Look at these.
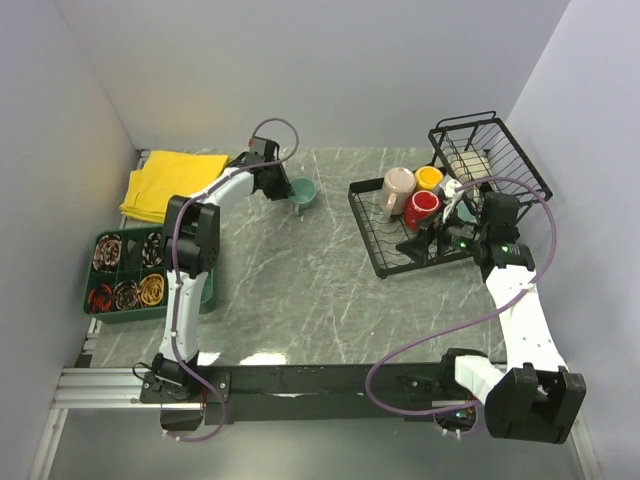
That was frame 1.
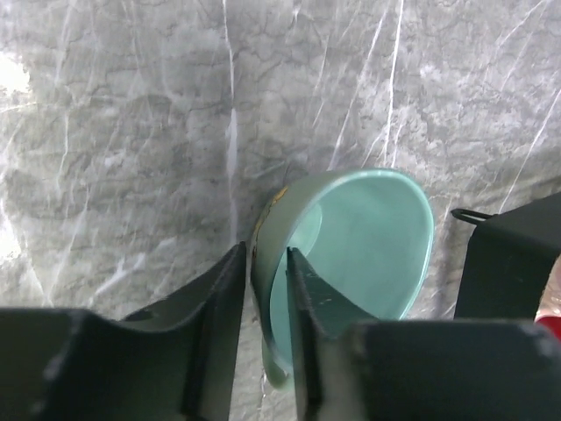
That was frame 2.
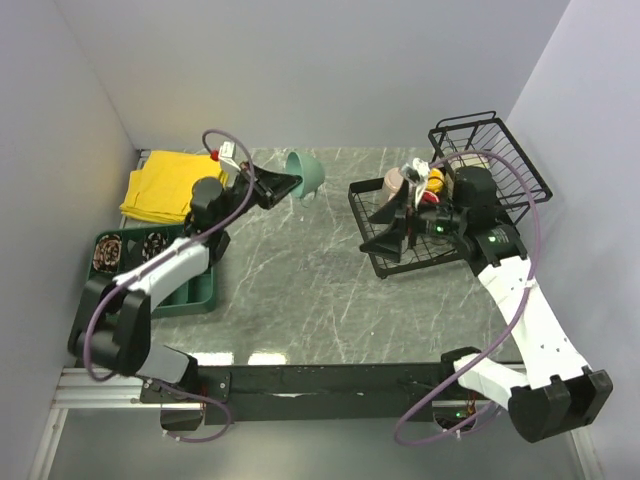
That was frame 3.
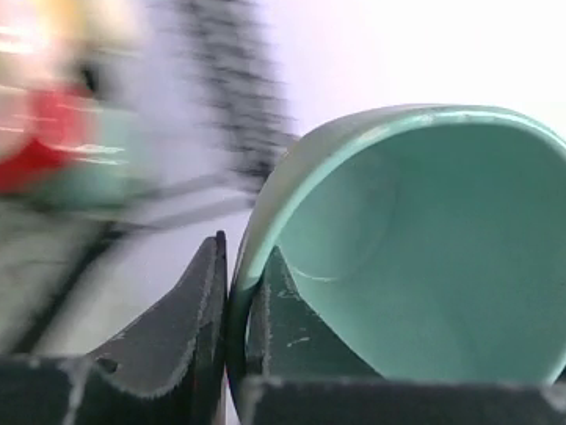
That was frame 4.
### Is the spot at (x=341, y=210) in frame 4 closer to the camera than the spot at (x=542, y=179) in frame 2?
yes

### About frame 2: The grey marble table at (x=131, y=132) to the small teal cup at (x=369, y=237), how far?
approximately 119 mm

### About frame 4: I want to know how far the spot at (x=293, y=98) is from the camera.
approximately 770 mm

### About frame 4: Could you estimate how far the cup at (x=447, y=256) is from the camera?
approximately 181 mm

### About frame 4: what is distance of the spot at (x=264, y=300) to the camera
approximately 104 mm

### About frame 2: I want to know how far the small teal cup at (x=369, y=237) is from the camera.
approximately 173 mm

